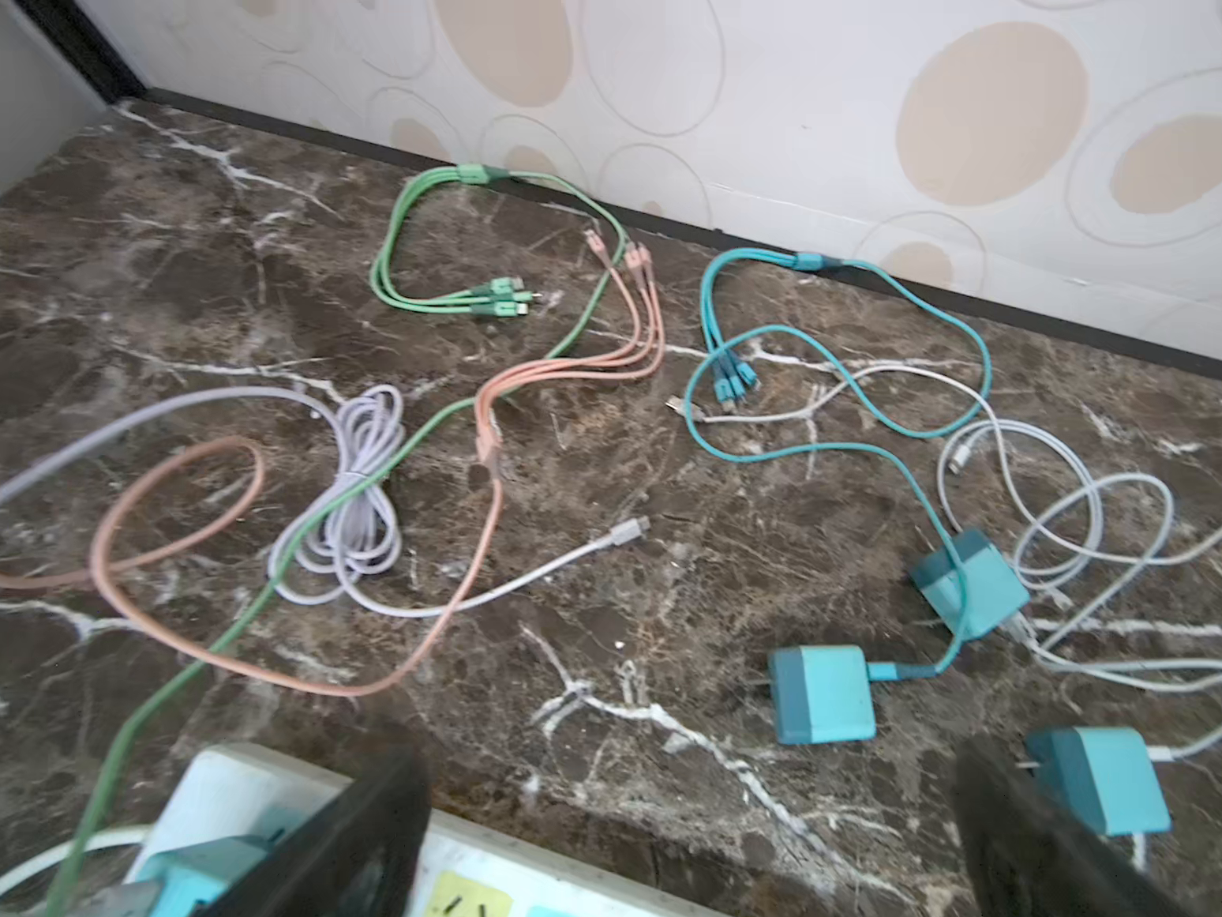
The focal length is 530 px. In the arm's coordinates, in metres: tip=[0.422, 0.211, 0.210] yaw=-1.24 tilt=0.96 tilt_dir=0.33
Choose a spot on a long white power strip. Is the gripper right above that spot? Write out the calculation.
Long white power strip: at (251, 791)
Going straight down, the gripper lands at: (687, 770)
Offset right in the image ≈ -0.194 m
Offset up in the image ≈ -0.006 m
Image right, in the arm's axes = (cos(yaw), sin(yaw)) = (cos(-1.24), sin(-1.24)) = (0.325, -0.946)
Image up, in the arm's axes = (-sin(yaw), cos(yaw)) = (0.946, 0.325)
Move = offset right * image right + offset up * image up = -0.194 * (0.325, -0.946) + (-0.006) * (0.946, 0.325) = (-0.069, 0.182) m
New position = tip + move = (0.422, 0.211) + (-0.069, 0.182) = (0.353, 0.393) m
Length of the move = sqrt((-0.069)^2 + 0.182^2) = 0.195 m
Lined up (within 0.02 m)? 0.195 >= 0.02, so no
